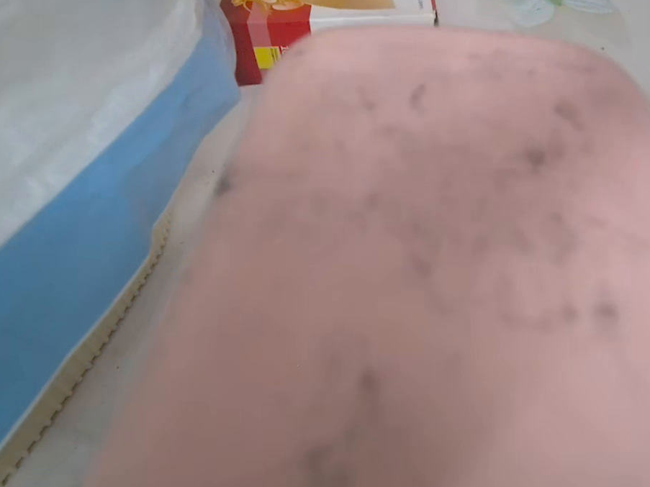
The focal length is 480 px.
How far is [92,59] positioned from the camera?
11.0cm

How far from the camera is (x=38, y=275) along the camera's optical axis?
0.11m

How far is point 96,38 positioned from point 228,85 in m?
0.05

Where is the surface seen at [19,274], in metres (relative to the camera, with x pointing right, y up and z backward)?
(-0.055, -0.004, -0.108)

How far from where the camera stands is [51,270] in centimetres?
11.2

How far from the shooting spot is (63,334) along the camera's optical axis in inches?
4.56

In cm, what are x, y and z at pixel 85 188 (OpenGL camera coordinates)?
(-4.8, 1.2, -11.3)

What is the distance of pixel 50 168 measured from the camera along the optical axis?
0.11 metres

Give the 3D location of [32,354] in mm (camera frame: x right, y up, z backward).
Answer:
(-54, -18, -112)

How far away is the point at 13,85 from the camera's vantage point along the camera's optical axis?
10.1 centimetres

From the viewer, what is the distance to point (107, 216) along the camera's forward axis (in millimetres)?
119

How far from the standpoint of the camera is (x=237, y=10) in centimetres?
29.2

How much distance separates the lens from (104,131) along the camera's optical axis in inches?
4.49
